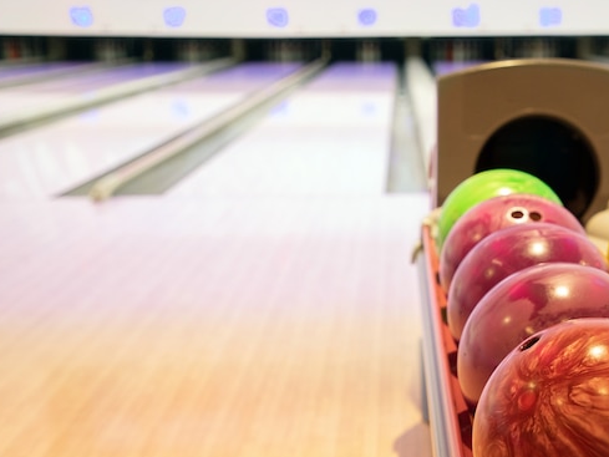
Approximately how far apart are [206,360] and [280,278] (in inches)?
20.7

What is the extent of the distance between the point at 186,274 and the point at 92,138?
237 centimetres

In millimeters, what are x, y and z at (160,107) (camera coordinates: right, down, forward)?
(-926, -774, 5568)

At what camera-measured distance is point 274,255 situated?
97.6 inches

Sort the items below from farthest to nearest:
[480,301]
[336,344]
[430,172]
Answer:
[430,172] > [336,344] > [480,301]

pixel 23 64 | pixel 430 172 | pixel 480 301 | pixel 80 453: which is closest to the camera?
pixel 480 301

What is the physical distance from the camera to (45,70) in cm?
784

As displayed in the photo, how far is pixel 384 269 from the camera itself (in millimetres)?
2325

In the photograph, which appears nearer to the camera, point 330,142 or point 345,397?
point 345,397

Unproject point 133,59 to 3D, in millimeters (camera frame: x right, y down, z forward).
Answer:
(-1707, -1694, 8698)

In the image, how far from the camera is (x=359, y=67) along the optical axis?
7722 millimetres

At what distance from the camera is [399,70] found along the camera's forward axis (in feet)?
24.7

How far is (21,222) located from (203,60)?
584 centimetres

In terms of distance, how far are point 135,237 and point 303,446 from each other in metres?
1.41

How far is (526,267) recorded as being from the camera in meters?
1.17

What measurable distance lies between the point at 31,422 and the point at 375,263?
110 centimetres

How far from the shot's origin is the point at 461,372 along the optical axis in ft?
3.52

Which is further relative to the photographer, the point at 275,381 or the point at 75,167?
the point at 75,167

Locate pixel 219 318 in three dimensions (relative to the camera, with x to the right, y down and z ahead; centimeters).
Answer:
(-20, 21, 204)

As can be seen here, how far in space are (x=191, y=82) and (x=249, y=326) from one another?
17.0 feet

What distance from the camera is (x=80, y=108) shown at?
562 cm

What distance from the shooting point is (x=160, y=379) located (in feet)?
5.65
